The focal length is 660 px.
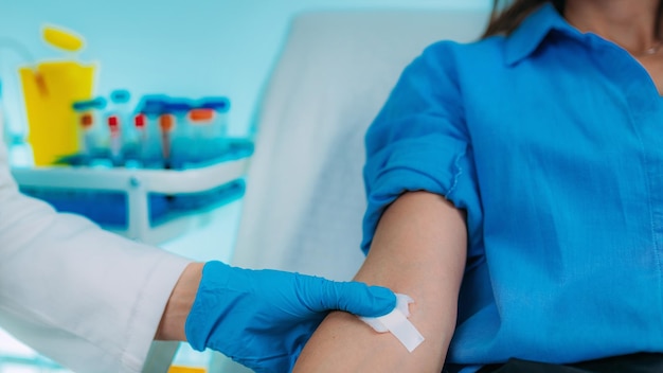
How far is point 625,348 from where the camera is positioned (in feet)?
2.38

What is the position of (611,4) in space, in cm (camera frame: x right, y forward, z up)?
(44, 104, 29)

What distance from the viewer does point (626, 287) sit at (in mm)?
756

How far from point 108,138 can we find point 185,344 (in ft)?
1.74

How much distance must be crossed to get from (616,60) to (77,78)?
113 centimetres

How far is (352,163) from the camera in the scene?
1.25 m

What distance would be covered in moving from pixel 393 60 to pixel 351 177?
0.26 m

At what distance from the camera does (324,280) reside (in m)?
0.76

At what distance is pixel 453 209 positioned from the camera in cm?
87

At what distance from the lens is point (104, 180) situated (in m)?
1.29

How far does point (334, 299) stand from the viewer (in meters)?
0.75

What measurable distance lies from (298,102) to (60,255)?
0.61m

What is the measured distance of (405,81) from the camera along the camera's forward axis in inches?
40.3

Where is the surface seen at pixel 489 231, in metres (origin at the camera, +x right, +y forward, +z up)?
(0.21, 0.86, -0.06)

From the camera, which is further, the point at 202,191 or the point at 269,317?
the point at 202,191

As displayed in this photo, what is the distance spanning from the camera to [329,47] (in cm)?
137

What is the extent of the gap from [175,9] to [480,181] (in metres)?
1.24

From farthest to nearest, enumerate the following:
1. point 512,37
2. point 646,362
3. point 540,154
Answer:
point 512,37 > point 540,154 > point 646,362

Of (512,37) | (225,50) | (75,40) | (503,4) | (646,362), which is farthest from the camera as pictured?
(225,50)

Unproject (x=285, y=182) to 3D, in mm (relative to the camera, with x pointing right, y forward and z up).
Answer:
(-89, 1271, 7)

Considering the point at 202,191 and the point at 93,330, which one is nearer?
the point at 93,330

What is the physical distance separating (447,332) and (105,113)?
1.04 m

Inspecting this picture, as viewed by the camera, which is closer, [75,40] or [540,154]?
[540,154]
